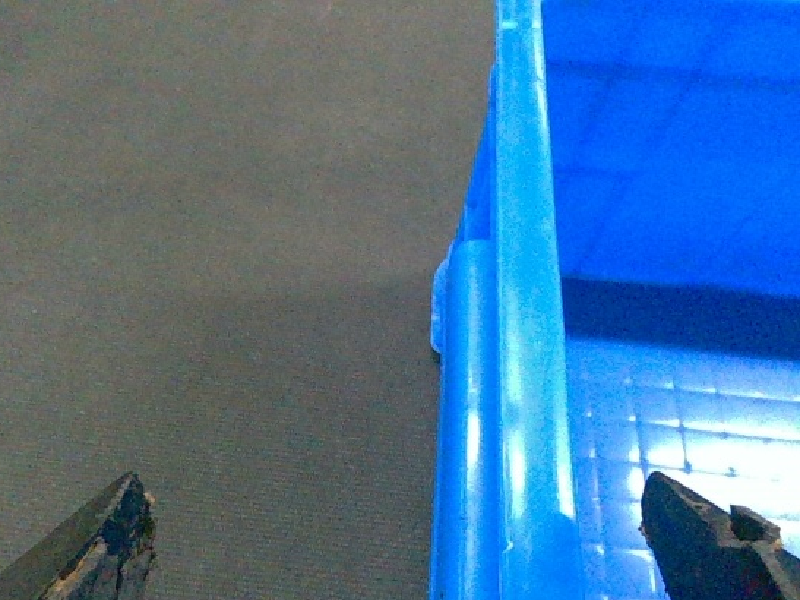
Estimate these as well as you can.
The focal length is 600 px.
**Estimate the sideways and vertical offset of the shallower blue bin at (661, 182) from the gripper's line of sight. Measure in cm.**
right 13.4 centimetres, then up 0.4 centimetres

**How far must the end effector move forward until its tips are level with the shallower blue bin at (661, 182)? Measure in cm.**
19.5 centimetres

